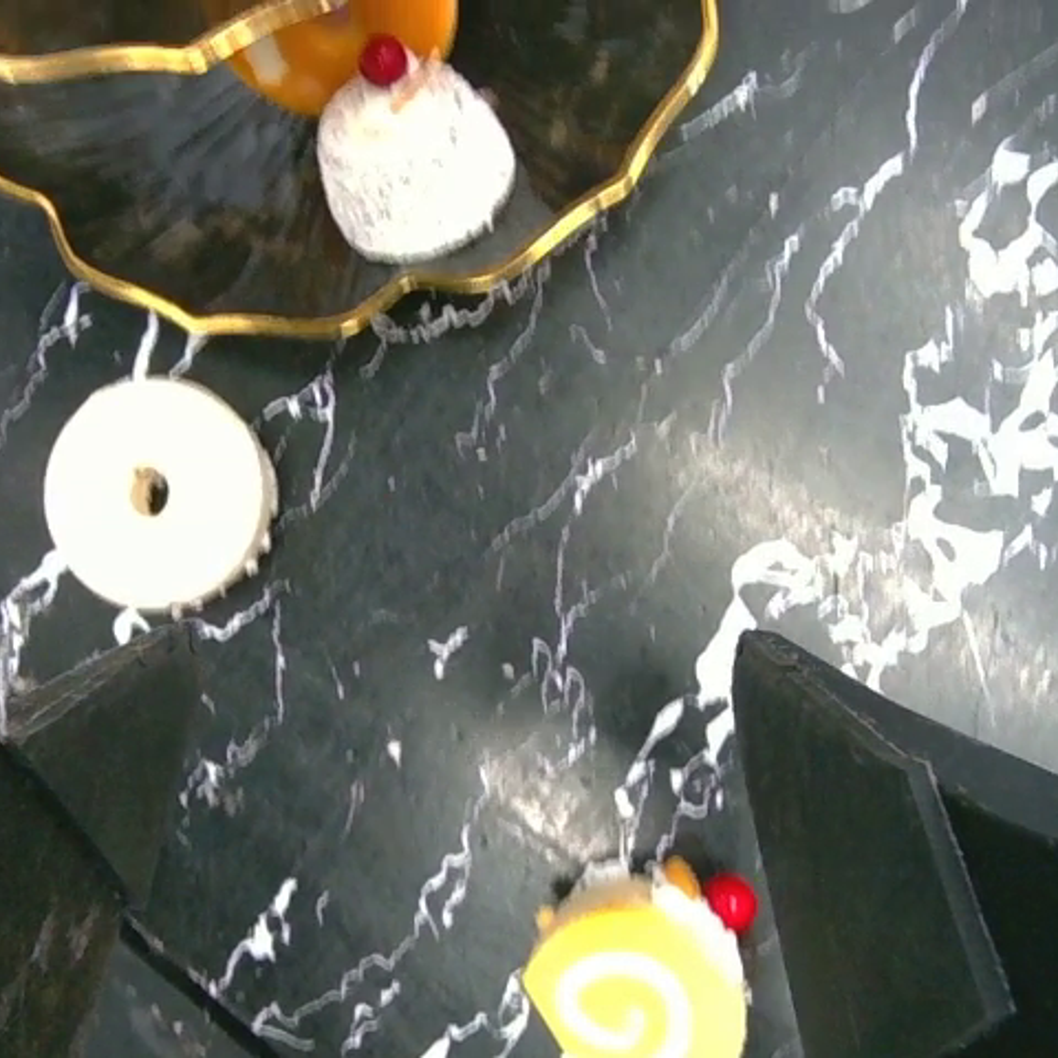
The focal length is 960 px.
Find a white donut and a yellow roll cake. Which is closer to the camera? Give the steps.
White donut: at (159, 492), depth ≈ 30.1 cm
Yellow roll cake: at (627, 986), depth ≈ 24.1 cm
Compare the depths: 24.1 < 30.1
Closer: yellow roll cake
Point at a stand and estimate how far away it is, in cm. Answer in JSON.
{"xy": [124, 199], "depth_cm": 30.7}
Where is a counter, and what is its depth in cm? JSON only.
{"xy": [940, 441], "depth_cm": 27.0}
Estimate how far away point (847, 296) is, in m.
0.278
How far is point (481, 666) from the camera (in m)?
0.290
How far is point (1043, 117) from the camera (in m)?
0.271
